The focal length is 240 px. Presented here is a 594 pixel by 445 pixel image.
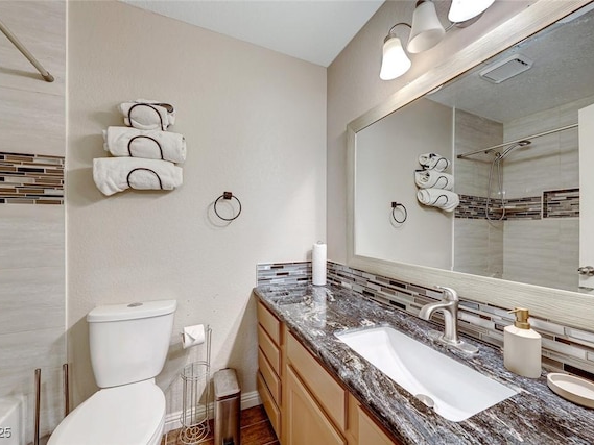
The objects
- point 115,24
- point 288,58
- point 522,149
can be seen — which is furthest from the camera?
point 288,58

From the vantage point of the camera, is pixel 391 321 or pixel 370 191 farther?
pixel 370 191

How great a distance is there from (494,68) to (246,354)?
1.94m

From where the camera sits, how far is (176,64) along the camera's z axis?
1.45 m

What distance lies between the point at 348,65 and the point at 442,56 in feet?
2.43

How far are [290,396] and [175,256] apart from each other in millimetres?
994

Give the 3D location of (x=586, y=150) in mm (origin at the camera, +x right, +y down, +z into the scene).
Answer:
(782, -196, 686)

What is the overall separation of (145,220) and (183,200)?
240 mm

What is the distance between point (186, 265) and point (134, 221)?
39 cm

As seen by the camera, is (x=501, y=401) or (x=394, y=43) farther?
(x=394, y=43)

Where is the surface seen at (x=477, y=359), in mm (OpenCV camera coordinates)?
(579, 442, 796)

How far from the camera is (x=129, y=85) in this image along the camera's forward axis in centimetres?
133

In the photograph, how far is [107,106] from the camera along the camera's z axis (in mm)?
1284

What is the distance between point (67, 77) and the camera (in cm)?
121

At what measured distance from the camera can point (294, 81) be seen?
1.77 m

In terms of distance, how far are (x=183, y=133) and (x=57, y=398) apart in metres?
1.60

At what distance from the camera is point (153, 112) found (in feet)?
4.15

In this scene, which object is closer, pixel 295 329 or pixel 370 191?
pixel 295 329

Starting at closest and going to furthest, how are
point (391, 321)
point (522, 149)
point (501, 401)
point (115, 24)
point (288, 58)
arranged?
point (501, 401)
point (522, 149)
point (391, 321)
point (115, 24)
point (288, 58)

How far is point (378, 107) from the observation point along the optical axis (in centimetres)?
136

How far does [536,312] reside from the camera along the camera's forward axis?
76 centimetres

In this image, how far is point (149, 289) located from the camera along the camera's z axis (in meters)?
1.36

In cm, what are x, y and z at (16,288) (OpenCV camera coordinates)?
(-141, 33, 112)
